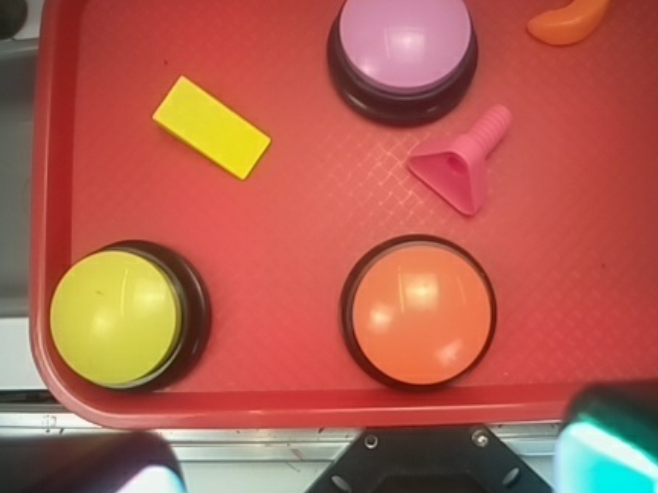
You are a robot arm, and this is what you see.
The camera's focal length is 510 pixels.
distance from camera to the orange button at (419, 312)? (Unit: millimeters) 251 mm
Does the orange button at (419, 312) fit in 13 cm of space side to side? Yes
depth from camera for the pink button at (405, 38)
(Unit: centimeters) 26.2 cm
